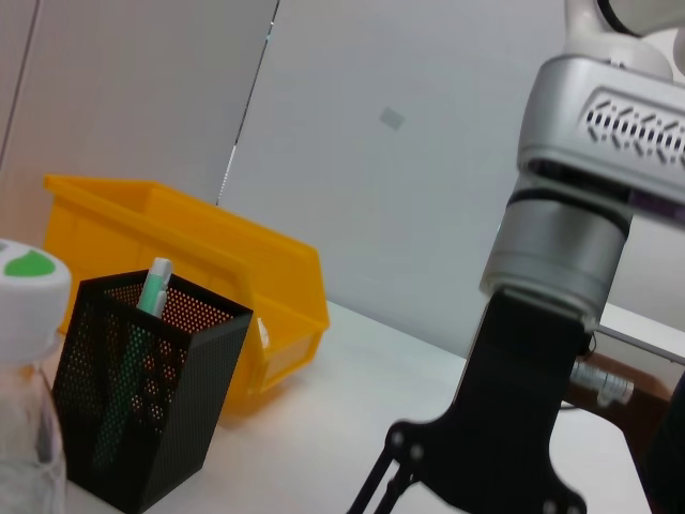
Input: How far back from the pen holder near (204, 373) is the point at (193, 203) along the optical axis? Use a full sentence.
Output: Taking the pen holder near (204, 373) as the reference, the point at (193, 203) is farther away by 25.7 cm.
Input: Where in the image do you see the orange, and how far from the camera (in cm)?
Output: I can't find the orange in this picture.
